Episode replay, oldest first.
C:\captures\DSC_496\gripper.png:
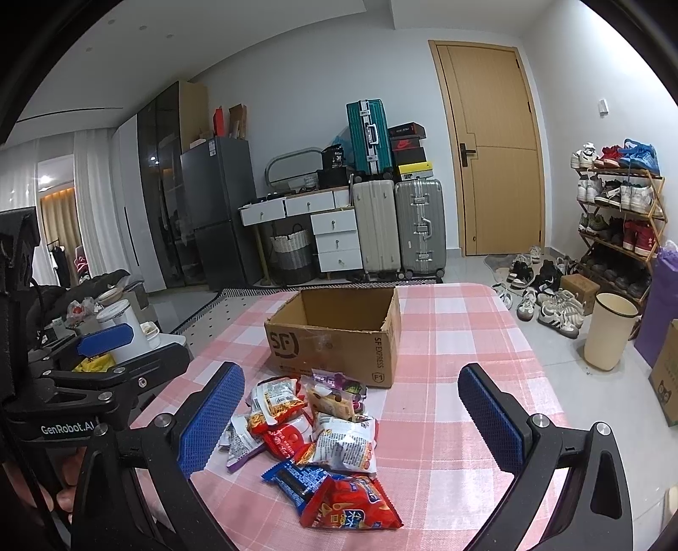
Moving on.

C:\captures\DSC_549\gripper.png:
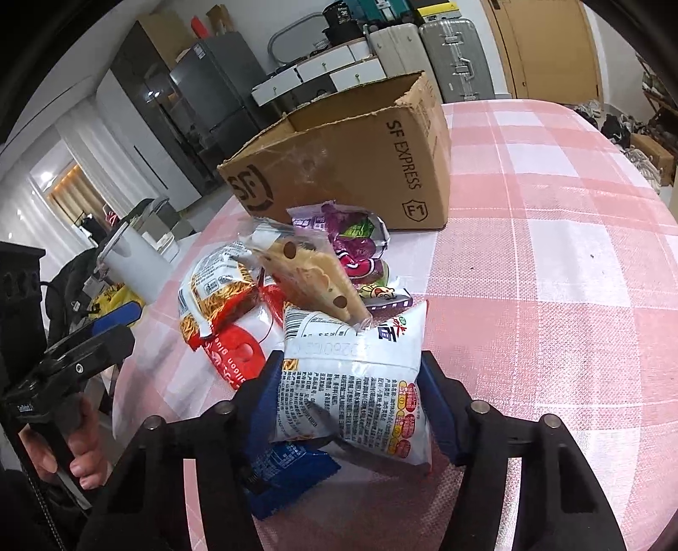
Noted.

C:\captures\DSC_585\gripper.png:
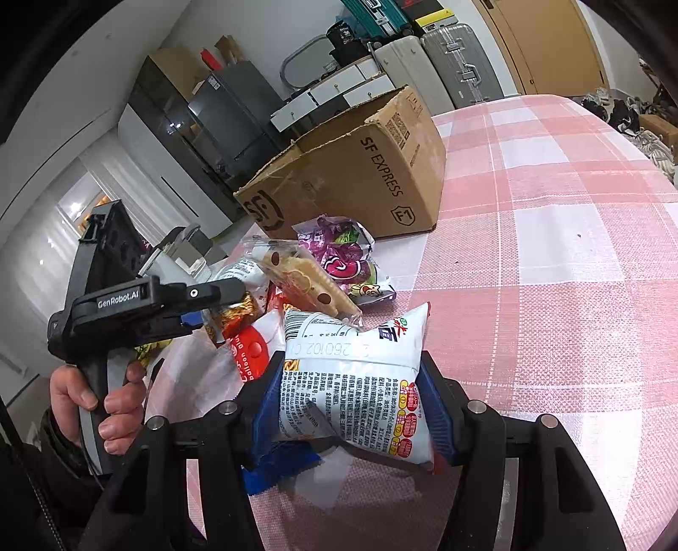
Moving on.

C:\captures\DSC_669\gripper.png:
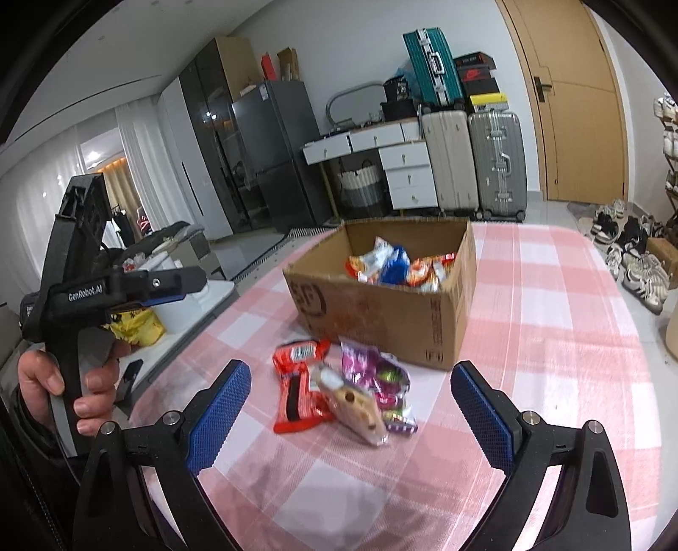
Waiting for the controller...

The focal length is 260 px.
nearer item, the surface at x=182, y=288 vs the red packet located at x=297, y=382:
the surface at x=182, y=288
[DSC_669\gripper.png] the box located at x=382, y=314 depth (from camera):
0.26 m
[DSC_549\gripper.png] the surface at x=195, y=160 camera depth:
2.64 m
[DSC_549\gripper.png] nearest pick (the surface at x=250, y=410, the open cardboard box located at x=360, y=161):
the surface at x=250, y=410
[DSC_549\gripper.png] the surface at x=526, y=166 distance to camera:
0.22 m
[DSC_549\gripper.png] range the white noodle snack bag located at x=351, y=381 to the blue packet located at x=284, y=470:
0.07 m
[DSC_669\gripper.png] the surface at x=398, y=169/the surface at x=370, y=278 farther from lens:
the surface at x=398, y=169
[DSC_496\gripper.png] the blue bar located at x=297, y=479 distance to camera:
0.25 m
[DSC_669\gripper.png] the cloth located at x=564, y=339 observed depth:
0.25 m
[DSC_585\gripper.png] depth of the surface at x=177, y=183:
2.97 m
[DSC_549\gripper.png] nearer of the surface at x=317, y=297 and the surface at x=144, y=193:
the surface at x=317, y=297
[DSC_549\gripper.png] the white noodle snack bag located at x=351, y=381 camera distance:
0.10 m
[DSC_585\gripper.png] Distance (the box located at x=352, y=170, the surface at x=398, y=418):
0.19 m
